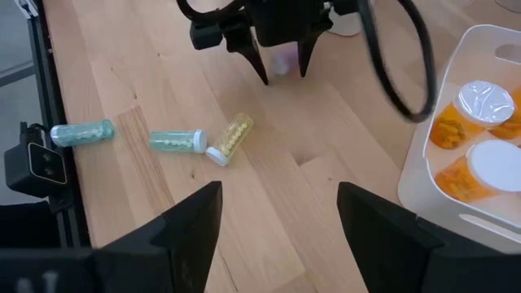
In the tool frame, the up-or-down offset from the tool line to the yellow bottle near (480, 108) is 0.005 meters up.
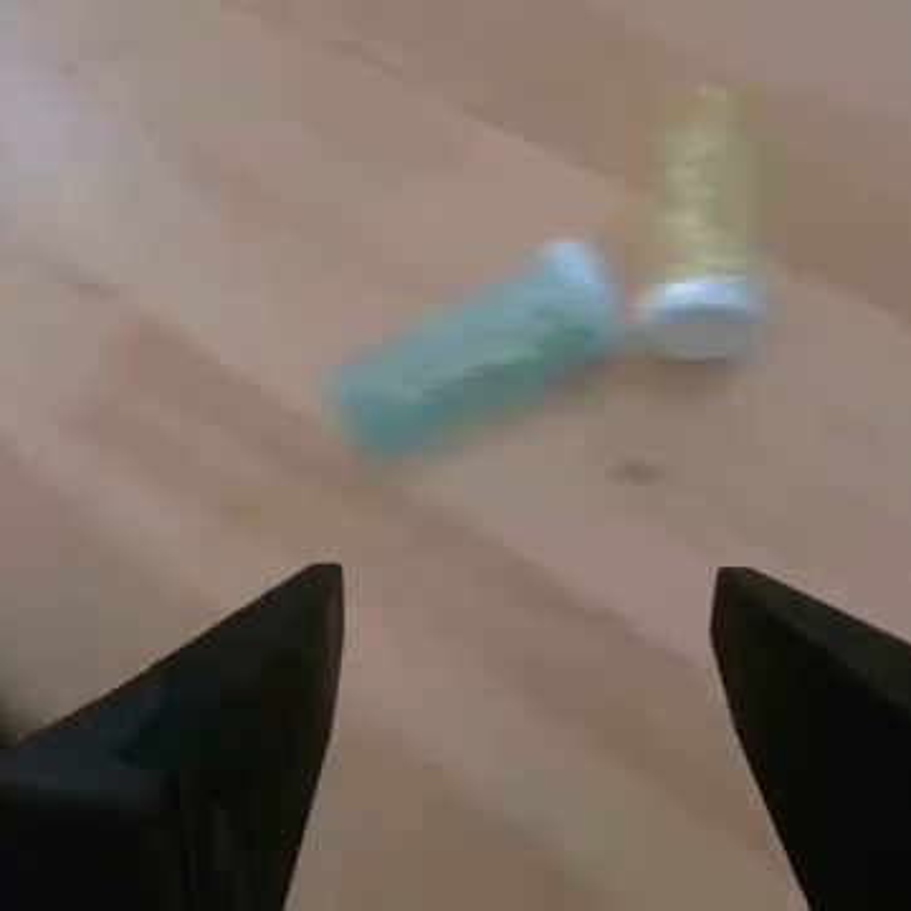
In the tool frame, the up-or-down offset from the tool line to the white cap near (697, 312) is 0.023 meters up.
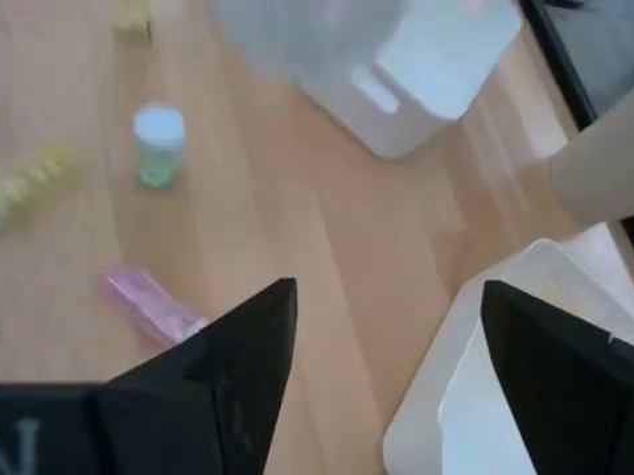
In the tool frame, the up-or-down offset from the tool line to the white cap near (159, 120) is 0.033 meters up.
